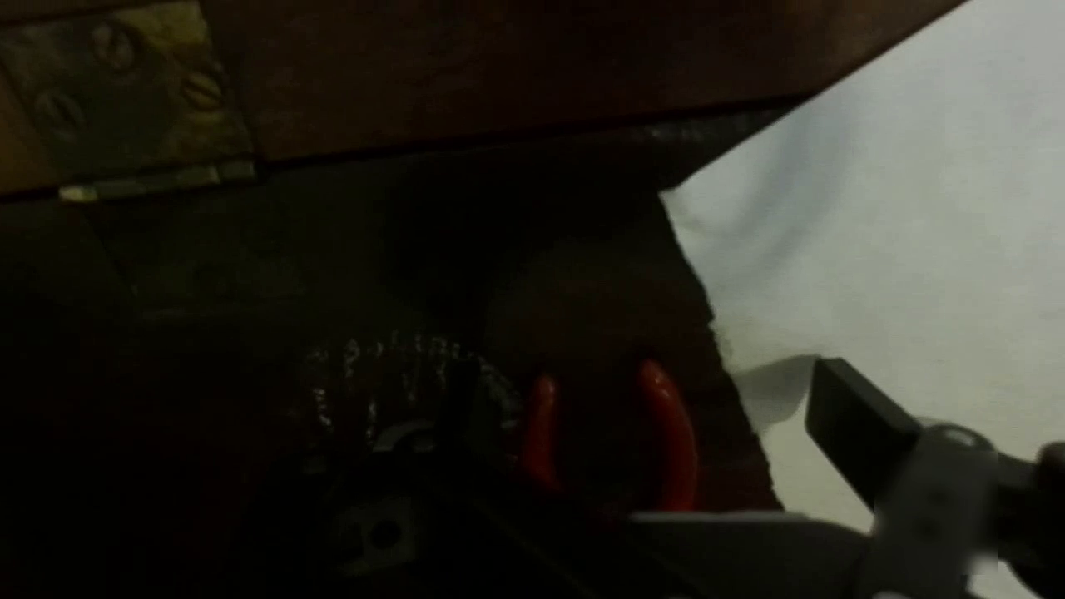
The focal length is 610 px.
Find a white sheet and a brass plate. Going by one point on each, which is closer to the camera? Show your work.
White sheet: at (870, 225), depth: about 13.9 cm
Brass plate: at (116, 73), depth: about 11.7 cm
Depths: 11.7 < 13.9
Closer: brass plate
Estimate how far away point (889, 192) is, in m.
0.135
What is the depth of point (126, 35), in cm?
11.3
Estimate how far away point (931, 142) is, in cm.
12.9
